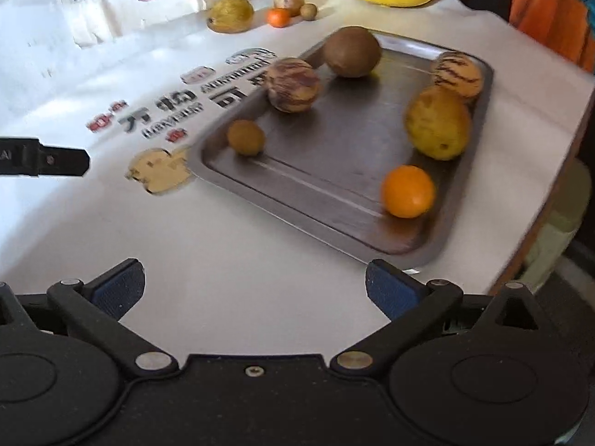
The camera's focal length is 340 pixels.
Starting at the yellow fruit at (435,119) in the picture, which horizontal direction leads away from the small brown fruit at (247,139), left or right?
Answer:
right
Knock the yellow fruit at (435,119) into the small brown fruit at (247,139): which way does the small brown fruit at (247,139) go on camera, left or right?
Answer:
left
